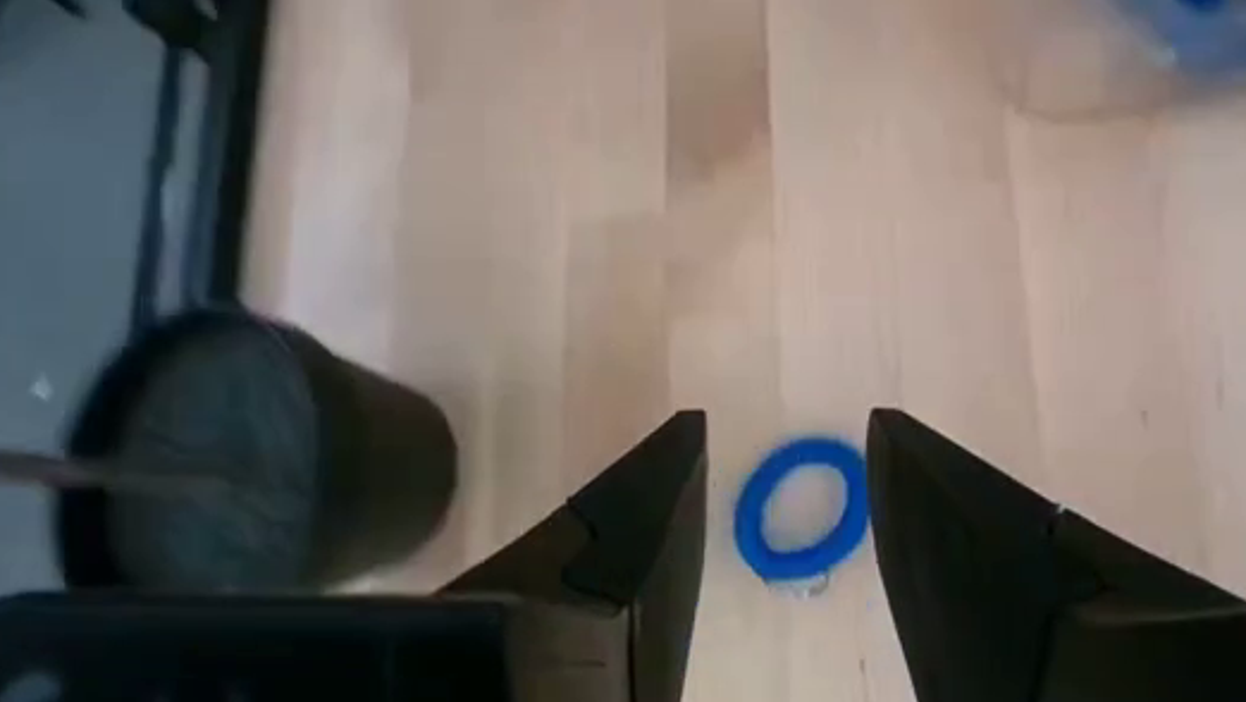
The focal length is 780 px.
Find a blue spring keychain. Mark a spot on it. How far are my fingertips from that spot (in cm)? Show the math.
Where the fingertips would meet: pixel (792, 448), depth ≈ 11.0 cm
Blue spring keychain: pixel (800, 509), depth ≈ 28.9 cm
Forward = object depth − fingertip depth = 28.9 − 11.0 = 17.9 cm
Right of the fingertips ≈ 2.0 cm
Down from the fingertips ≈ 5.4 cm
Total distance = √(forward² + right² + down²) = √(17.9² + 2.0² + 5.4²) = 18.8 cm
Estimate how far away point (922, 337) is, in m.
0.29
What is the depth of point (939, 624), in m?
0.08
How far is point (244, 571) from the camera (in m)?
0.26
